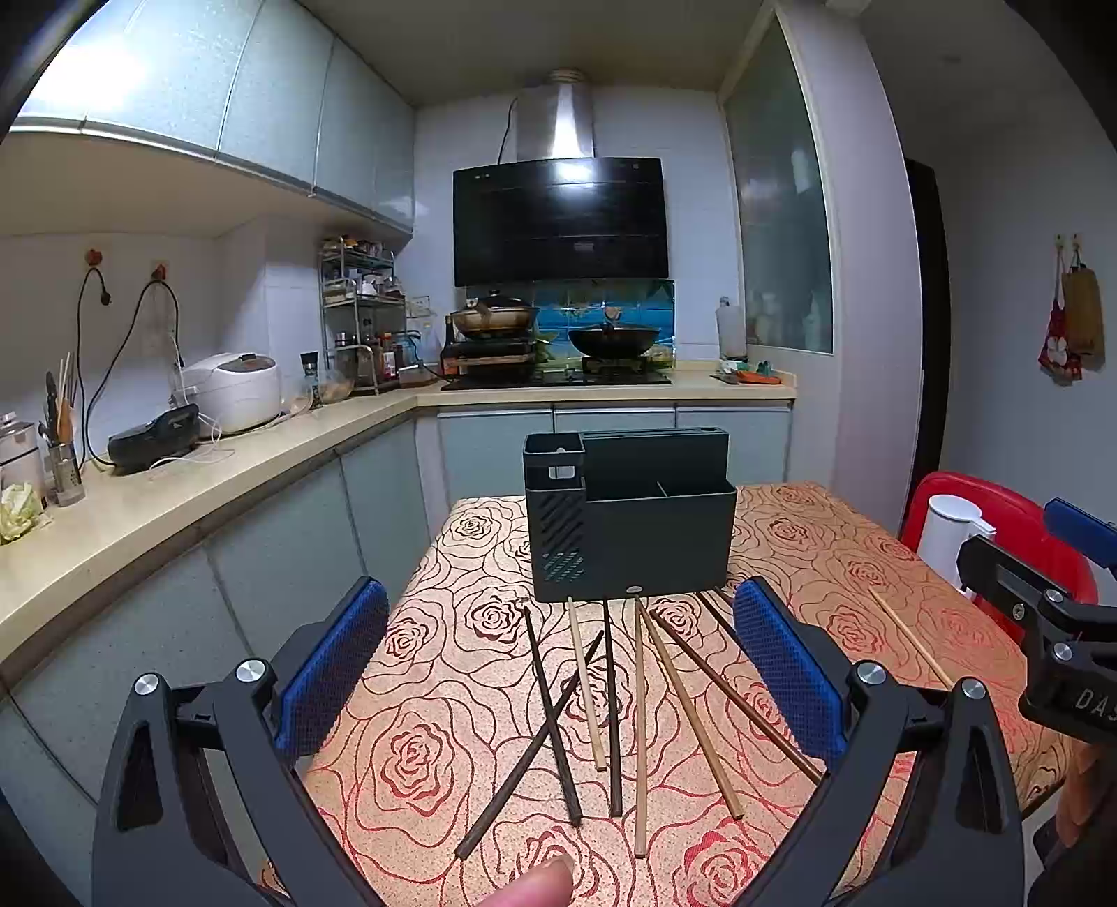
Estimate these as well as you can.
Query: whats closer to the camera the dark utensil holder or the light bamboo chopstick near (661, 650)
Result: the light bamboo chopstick
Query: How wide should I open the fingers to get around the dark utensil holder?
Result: 20.6 centimeters
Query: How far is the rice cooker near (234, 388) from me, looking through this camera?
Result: 84.9 centimeters
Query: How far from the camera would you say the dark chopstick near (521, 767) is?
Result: 24.0 centimeters
